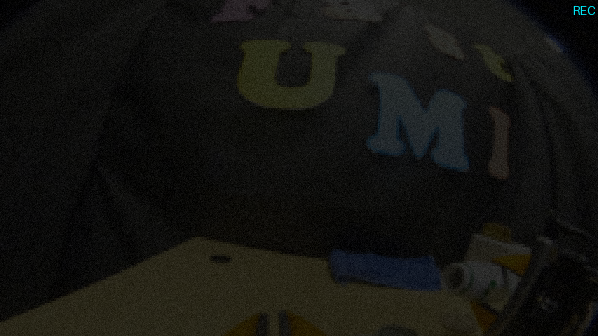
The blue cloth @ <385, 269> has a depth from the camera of 55.6 cm.
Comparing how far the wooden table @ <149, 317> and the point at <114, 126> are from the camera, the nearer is the wooden table @ <149, 317>.
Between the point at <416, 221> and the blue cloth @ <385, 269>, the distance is 21.4 cm.
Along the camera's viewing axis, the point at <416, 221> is 66.4 cm out.
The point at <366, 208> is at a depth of 67.3 cm.
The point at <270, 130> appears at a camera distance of 70.5 cm.
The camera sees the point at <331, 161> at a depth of 69.5 cm.
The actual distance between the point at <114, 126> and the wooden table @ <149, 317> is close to 75.6 cm.
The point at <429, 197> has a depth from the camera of 67.3 cm.
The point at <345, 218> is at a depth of 67.5 cm.
